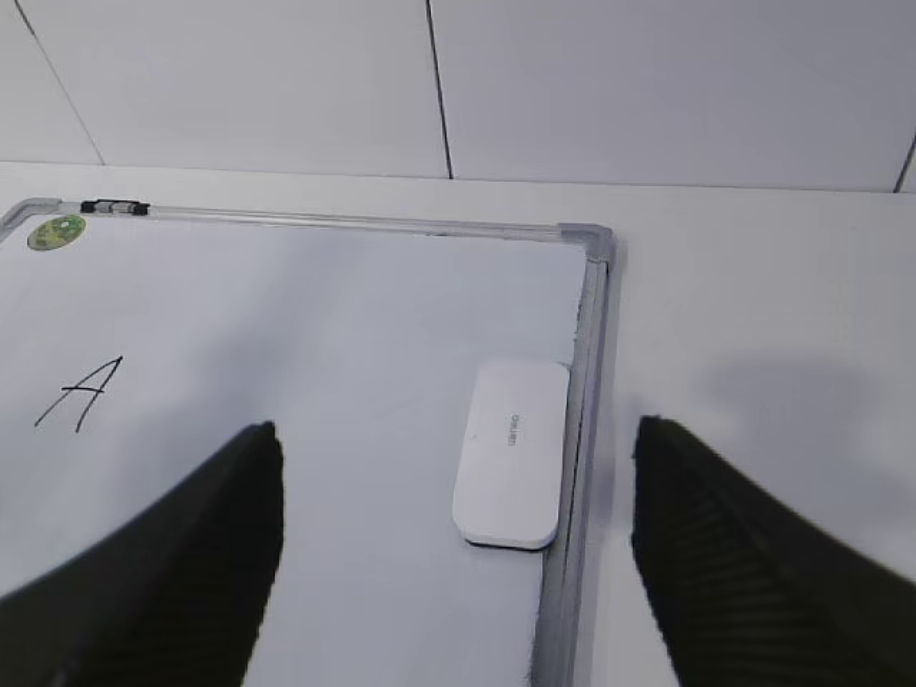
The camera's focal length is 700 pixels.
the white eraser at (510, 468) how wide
0.059 meters.
